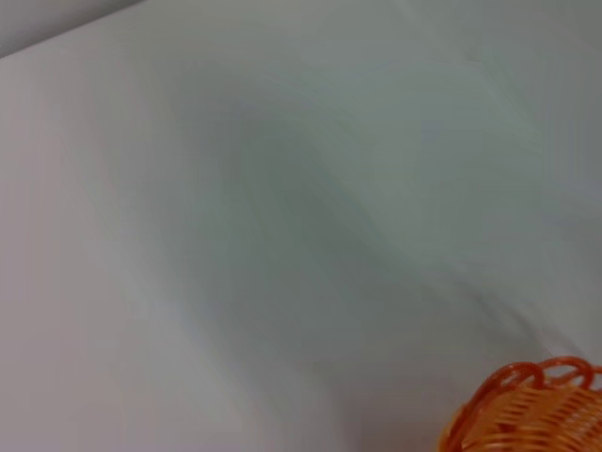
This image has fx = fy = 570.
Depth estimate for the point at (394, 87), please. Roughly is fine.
37cm.
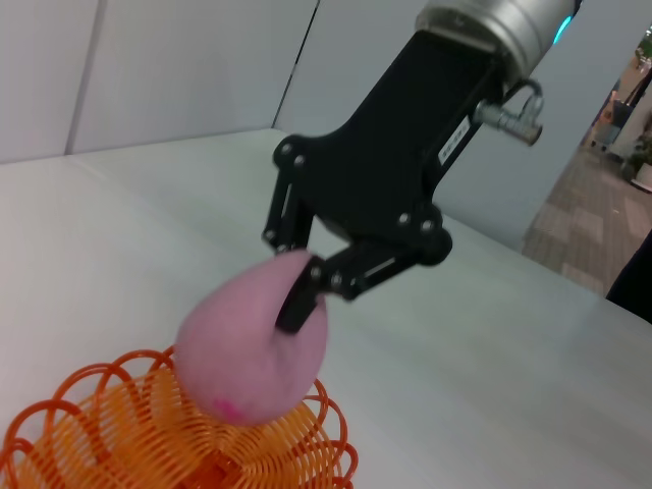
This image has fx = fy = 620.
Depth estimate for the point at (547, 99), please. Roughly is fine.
74cm.
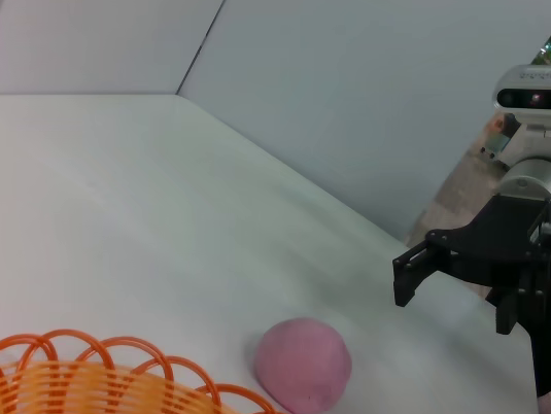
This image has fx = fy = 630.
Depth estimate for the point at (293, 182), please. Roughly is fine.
80cm.
